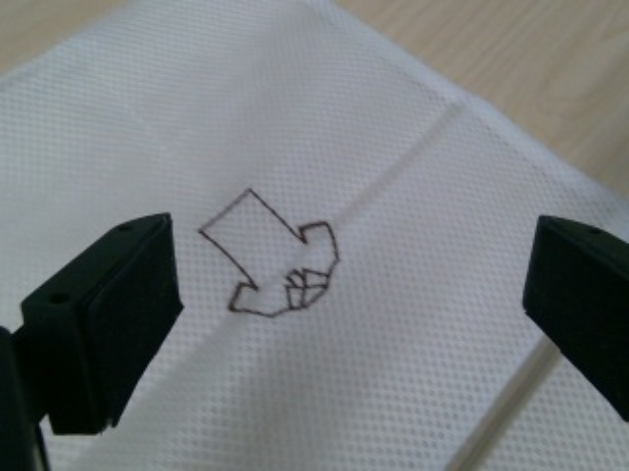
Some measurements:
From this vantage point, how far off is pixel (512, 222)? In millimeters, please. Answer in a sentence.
The depth of pixel (512, 222) is 222 millimeters.
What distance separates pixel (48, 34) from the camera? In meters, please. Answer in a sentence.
The distance between the lens and pixel (48, 34) is 0.263 meters.
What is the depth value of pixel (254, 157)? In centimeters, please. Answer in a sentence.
The depth of pixel (254, 157) is 23.3 centimeters.
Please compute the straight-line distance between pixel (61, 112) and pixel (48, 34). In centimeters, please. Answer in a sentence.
Between pixel (61, 112) and pixel (48, 34), the distance is 6.2 centimeters.
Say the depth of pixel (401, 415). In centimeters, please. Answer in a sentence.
Pixel (401, 415) lies at roughly 18.3 centimeters from the camera.
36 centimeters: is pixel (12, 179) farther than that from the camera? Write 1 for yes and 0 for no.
0
